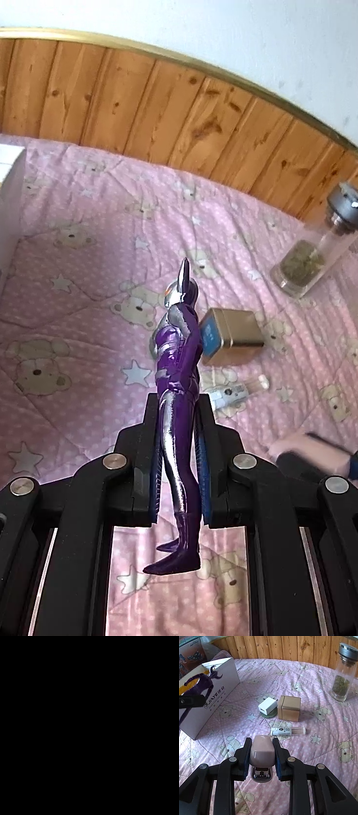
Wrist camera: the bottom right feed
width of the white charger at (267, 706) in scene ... 3.5 centimeters
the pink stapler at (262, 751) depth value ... 8.6 centimeters
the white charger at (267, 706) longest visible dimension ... 5.0 centimeters
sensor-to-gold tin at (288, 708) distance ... 21.4 centimeters
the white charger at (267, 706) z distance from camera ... 24.7 centimeters
